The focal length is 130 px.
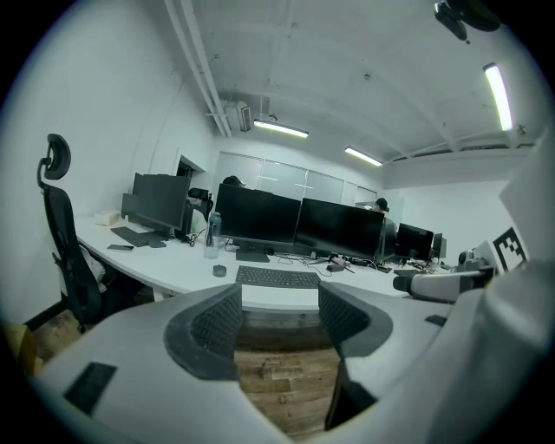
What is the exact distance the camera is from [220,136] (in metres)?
2.961

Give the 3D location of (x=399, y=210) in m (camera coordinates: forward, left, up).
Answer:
(3.111, -3.512, 0.312)

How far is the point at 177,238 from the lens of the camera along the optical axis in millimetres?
829

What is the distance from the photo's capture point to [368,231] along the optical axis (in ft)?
2.782

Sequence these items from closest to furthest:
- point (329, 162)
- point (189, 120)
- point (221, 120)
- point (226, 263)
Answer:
point (226, 263), point (189, 120), point (221, 120), point (329, 162)

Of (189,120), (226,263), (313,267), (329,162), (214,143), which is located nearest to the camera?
(226,263)

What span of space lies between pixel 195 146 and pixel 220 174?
3.249ft

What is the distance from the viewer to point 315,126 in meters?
3.071

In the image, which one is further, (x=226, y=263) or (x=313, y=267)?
(x=313, y=267)

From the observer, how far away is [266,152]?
321.2cm

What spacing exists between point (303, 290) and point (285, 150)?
3.515 m

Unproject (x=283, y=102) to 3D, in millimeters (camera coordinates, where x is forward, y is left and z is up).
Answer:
(2410, -48, 2718)

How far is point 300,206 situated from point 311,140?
10.883 feet

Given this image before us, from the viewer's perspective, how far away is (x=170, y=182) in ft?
2.218

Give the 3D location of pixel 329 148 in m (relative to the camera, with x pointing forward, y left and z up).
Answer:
(3.401, -1.393, 2.095)

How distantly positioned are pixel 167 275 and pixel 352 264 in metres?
1.252

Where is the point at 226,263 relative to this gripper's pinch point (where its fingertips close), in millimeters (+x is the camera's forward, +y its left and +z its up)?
(558, 305, -179)

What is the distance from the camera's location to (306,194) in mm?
3497

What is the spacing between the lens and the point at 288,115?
112.34 inches

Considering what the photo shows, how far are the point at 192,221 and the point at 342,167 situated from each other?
3.963m

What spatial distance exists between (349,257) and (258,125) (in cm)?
296.7

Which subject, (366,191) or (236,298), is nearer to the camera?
(236,298)

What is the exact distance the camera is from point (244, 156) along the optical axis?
314.2cm

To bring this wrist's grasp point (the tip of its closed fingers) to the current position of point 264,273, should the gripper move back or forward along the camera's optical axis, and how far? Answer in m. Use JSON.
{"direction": "forward", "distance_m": 0.490}

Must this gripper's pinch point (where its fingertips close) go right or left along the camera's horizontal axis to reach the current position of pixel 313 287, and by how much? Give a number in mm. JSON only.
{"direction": "right", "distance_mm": 143}

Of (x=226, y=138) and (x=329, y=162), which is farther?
(x=329, y=162)

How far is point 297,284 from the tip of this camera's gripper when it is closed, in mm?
515
